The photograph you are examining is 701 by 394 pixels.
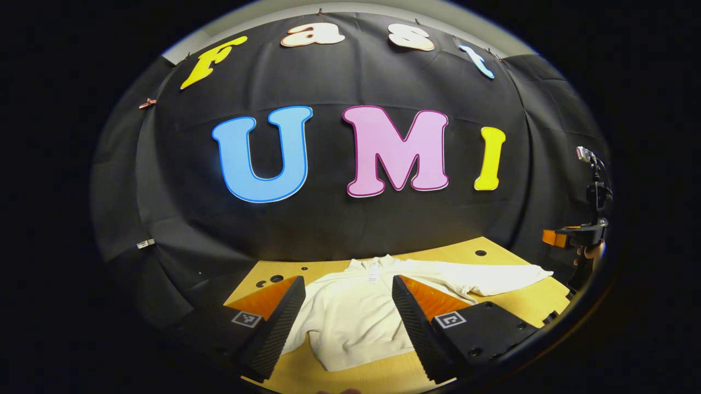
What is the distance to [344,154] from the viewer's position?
0.47m

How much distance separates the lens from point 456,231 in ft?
1.99

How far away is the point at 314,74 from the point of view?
0.39 m

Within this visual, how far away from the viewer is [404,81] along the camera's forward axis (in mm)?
414

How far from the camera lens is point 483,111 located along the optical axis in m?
0.44

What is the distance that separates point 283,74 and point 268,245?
0.68 meters

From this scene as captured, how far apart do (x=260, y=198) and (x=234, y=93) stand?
1.408 ft

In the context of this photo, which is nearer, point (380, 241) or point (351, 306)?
point (351, 306)

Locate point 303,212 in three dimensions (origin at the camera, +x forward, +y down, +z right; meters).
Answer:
(0.537, 0.037, -0.145)

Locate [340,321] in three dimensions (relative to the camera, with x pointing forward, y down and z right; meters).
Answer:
(0.344, 0.343, -0.022)

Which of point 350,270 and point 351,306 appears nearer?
point 351,306

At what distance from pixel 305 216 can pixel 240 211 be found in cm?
23.3

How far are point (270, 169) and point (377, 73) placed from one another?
47.9 centimetres

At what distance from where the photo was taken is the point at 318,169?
48.5 cm

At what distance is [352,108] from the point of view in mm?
433

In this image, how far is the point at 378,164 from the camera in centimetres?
49.1

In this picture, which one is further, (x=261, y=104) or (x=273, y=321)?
(x=261, y=104)
